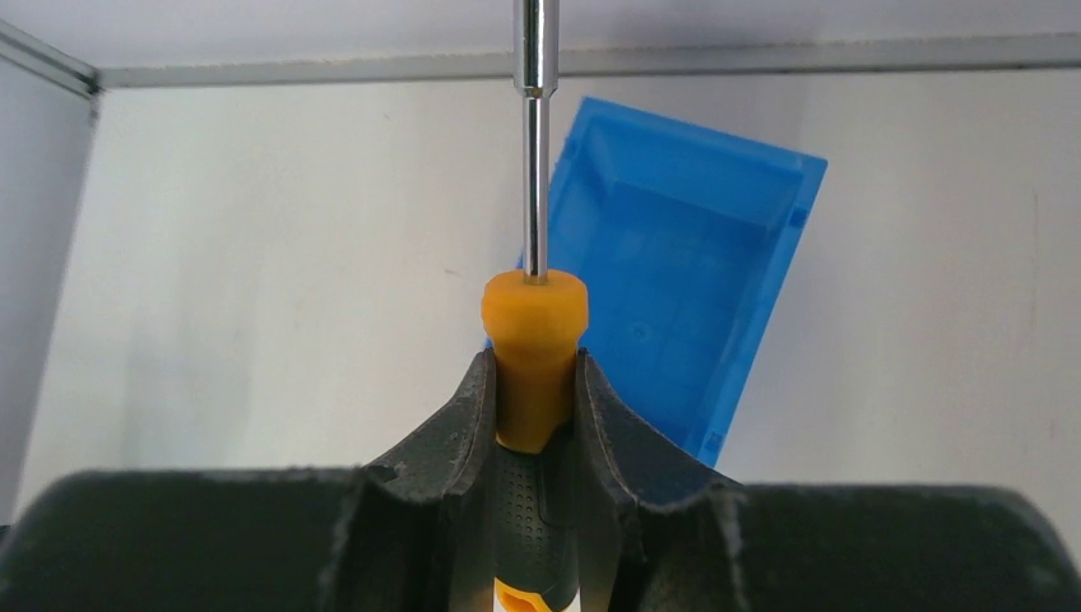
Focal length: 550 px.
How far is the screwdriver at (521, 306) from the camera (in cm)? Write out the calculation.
Real size ~ 2.4 cm
Edge pixels: (482, 306), (587, 306)
Size in the image = 587 - 482 = 105 px
Depth = focal length * real size / size in the image = 550 * 2.4 / 105 = 12.6 cm
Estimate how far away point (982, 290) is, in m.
0.377
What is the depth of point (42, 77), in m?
0.603
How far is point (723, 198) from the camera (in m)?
0.394
